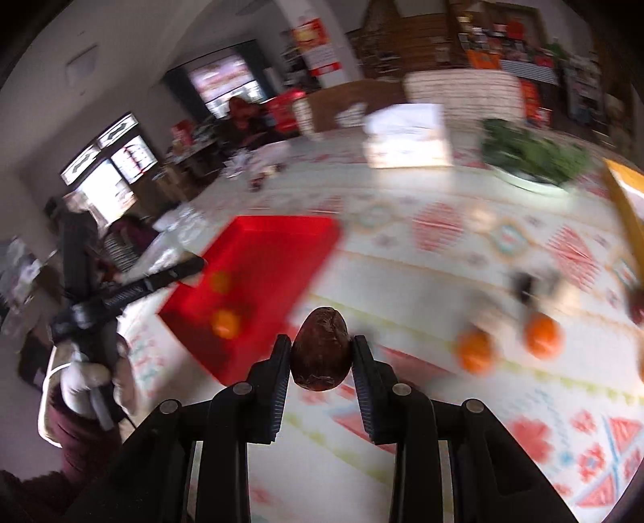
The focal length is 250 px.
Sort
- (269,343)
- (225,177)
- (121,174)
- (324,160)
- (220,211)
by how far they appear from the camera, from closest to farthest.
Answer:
(269,343) → (324,160) → (220,211) → (225,177) → (121,174)

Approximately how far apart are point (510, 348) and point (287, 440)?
8.24 inches

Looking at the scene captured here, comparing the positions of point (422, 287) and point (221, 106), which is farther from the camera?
point (221, 106)

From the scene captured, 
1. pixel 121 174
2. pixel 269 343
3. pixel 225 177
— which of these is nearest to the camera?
pixel 269 343

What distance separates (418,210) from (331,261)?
0.139m

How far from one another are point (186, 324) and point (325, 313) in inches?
12.17

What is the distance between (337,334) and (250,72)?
6958 mm

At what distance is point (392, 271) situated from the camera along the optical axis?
0.857 ft

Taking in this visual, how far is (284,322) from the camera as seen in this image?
27.2 cm

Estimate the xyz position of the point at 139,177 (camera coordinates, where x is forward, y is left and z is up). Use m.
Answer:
(3.619, 3.498, 1.976)

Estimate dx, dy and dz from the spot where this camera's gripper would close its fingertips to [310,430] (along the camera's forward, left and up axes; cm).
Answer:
(5.5, 0.7, -9.5)

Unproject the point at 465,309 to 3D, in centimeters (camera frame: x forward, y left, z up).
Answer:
(19.7, -13.6, -2.9)

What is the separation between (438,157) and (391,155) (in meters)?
0.084

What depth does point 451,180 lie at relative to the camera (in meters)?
0.321

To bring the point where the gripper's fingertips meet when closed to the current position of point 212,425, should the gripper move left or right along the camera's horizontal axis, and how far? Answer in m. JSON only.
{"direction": "left", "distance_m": 0.033}

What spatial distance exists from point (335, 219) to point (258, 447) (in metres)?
0.316

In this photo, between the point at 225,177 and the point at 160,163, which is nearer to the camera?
the point at 225,177

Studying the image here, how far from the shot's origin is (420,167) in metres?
0.376

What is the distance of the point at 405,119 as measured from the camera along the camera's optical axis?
0.343m

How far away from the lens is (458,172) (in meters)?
0.328

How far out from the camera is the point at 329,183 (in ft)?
1.485

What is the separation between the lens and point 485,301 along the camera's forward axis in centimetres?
19.2

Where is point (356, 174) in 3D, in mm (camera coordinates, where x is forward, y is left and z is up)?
(438, -72, 197)

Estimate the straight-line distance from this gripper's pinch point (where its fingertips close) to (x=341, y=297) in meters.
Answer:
0.140

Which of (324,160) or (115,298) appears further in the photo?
(324,160)

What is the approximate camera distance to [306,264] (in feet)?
0.926

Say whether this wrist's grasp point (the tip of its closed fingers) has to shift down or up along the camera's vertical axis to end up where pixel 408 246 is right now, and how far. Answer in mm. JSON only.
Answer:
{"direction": "up", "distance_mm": 73}
